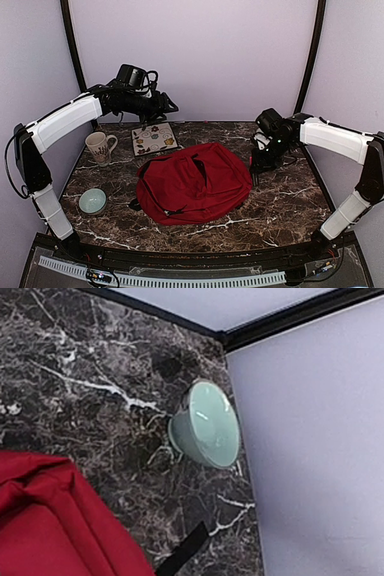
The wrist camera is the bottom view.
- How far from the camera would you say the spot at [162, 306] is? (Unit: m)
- 0.692 m
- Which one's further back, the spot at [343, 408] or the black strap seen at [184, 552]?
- the spot at [343, 408]
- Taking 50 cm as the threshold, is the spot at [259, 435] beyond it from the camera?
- yes
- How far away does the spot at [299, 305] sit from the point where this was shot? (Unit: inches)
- 30.3 in
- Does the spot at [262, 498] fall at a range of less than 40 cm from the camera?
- no
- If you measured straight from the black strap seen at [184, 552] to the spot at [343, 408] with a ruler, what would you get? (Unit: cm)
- 38.7 cm
